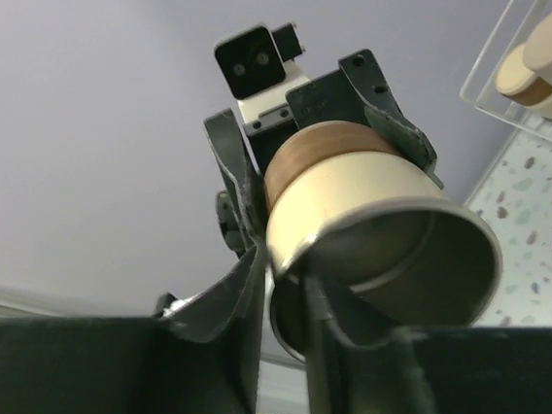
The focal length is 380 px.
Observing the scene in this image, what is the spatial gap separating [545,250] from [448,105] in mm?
271

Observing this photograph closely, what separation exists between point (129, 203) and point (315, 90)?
53.8 cm

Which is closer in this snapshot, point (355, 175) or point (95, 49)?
point (355, 175)

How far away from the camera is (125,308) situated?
817 mm

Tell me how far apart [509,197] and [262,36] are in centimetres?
48.3

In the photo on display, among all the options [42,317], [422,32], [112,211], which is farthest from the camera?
[42,317]

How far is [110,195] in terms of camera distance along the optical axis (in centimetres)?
68.6

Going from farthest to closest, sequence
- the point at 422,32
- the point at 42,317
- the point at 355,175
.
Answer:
the point at 42,317
the point at 422,32
the point at 355,175

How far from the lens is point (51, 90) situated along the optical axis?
0.59m

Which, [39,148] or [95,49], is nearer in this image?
[95,49]

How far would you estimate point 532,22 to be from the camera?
510 millimetres

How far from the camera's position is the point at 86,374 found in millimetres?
32

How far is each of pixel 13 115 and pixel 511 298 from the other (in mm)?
794

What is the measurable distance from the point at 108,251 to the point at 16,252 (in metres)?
0.18

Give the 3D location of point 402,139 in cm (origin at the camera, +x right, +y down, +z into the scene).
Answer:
(5.5, -2.9, 16.3)

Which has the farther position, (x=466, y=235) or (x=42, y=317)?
(x=42, y=317)

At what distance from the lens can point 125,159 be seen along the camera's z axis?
2.143 feet

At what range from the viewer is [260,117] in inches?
10.34

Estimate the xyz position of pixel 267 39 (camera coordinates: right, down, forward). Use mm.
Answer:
(-6, -114, 258)

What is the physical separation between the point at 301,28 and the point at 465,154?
0.35 m

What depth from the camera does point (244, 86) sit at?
27.4 centimetres

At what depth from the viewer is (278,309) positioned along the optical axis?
0.13 meters

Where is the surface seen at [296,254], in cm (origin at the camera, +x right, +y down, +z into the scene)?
(0.6, 1.4, 11.8)
